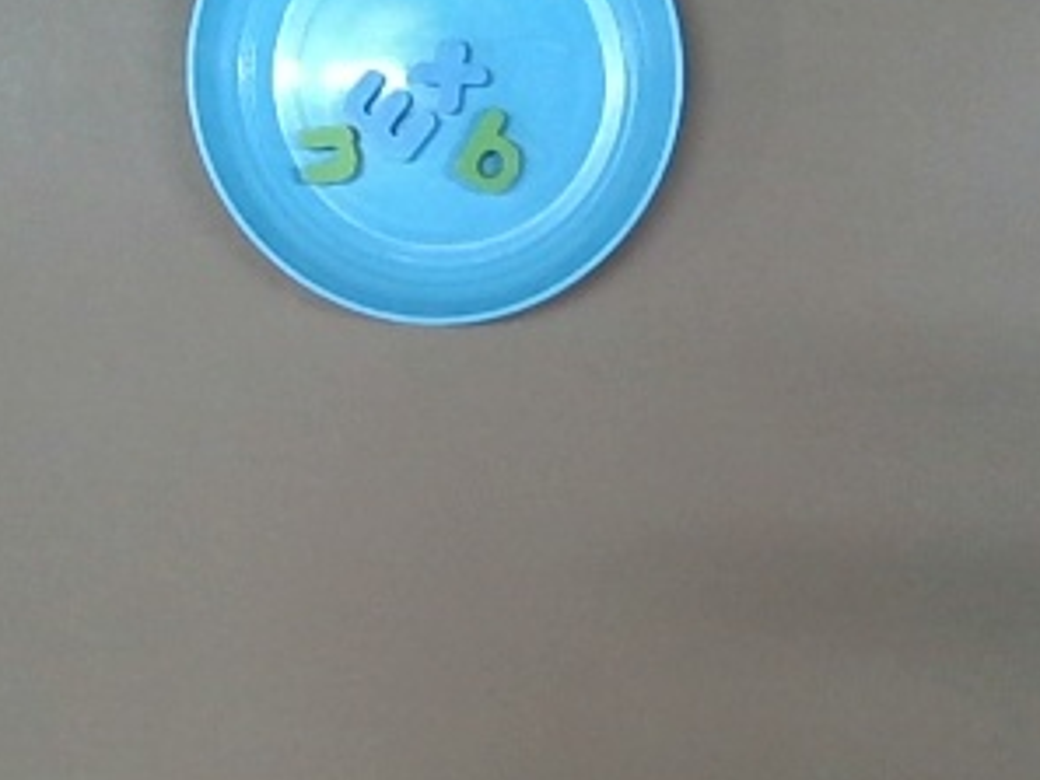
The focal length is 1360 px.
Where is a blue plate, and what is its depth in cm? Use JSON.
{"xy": [439, 43], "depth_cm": 56.0}
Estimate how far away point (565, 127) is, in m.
0.565
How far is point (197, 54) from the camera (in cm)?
54.7
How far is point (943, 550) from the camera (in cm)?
60.2
